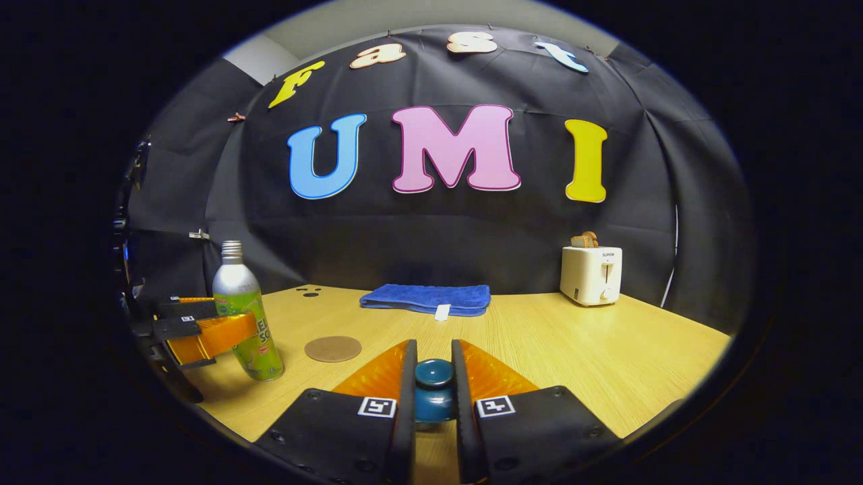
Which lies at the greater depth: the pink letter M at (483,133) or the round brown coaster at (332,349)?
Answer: the pink letter M
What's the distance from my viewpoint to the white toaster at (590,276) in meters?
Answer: approximately 0.442 m
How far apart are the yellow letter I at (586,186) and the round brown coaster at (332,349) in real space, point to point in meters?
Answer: approximately 0.813 m
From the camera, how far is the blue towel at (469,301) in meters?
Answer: approximately 0.543 m
